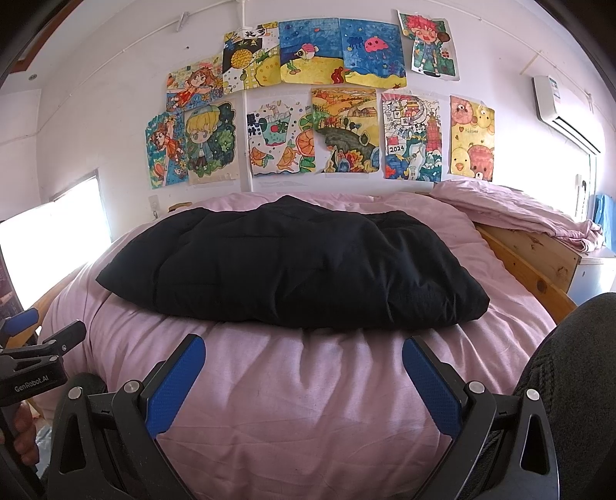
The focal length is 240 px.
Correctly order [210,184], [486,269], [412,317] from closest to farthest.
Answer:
1. [412,317]
2. [486,269]
3. [210,184]

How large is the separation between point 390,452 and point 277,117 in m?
0.981

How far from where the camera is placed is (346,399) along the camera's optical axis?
191 mm

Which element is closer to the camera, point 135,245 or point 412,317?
point 412,317

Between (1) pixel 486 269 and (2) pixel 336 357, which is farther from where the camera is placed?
(1) pixel 486 269

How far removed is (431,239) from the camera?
0.269 meters

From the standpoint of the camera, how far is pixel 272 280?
0.232 metres

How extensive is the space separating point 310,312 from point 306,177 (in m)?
0.760

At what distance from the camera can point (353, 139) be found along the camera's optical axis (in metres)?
0.796

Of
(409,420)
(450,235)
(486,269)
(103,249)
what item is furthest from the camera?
(103,249)

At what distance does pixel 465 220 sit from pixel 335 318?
50.8 centimetres

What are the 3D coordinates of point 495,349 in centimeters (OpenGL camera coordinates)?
(21.6, -9.4, -18.9)

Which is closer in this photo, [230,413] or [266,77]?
[230,413]

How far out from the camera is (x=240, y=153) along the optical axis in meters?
0.846

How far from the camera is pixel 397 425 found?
160 mm

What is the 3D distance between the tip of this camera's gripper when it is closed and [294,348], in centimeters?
12.8

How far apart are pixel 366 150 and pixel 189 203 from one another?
778 mm

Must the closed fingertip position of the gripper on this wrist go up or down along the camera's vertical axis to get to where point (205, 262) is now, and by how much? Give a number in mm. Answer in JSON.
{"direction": "up", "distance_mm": 41}

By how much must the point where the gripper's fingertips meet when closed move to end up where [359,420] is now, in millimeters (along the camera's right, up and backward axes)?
(46, -98, -42)

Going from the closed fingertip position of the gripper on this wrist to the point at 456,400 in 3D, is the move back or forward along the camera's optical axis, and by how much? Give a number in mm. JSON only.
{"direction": "back", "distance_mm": 70}

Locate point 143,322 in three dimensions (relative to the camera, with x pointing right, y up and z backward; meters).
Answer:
(-0.216, -0.076, -0.257)

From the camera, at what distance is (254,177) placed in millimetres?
890

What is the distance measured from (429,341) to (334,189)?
2.533 feet

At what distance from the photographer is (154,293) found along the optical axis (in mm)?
252

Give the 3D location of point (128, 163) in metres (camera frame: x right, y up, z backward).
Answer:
(-0.898, 0.523, -0.867)

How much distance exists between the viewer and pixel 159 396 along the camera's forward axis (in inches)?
2.55

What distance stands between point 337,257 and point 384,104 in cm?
82.0
